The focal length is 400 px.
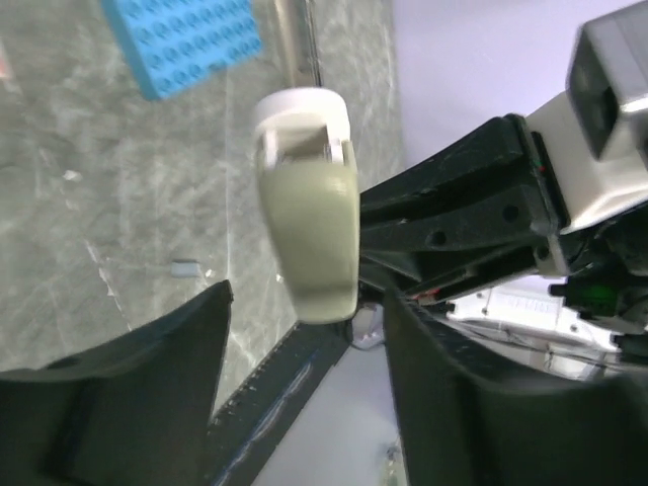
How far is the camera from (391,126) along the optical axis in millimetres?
691

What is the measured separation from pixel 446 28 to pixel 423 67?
6.9cm

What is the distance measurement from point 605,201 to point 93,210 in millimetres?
288

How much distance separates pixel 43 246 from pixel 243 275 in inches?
7.35

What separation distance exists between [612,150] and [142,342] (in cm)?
17.3

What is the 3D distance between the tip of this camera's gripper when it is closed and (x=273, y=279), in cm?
30.0

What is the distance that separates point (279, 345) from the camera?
0.47 meters

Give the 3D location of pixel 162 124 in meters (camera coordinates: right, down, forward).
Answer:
(-0.123, -0.093, 0.302)

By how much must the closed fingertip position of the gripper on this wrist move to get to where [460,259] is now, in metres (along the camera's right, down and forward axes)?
(0.073, -0.011, 0.045)

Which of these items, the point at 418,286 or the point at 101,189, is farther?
the point at 101,189

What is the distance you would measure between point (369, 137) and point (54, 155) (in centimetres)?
46.0

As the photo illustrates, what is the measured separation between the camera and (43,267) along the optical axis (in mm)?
241

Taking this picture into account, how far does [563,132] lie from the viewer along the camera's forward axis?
0.564 ft

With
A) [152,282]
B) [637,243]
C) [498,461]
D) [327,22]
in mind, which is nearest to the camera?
[498,461]

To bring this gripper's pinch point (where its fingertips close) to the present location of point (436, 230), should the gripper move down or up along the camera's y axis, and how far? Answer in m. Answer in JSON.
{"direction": "up", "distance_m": 0.025}

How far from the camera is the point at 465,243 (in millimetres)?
175

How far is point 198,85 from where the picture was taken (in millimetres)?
328

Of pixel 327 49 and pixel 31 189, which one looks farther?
pixel 327 49

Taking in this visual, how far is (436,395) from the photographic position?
0.08 metres

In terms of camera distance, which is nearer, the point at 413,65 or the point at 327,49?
the point at 327,49

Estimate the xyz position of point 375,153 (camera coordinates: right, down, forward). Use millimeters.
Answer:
(85, -149, 643)

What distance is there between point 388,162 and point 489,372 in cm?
65.0

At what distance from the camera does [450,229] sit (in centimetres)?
17.9

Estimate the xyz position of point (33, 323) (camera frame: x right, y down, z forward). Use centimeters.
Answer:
(-17.7, 4.8, 24.0)

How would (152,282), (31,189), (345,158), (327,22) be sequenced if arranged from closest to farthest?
(345,158)
(31,189)
(152,282)
(327,22)

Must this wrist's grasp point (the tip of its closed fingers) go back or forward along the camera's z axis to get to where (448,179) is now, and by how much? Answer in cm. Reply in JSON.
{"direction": "forward", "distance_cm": 3.6}

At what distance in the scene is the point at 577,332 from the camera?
1.543 ft
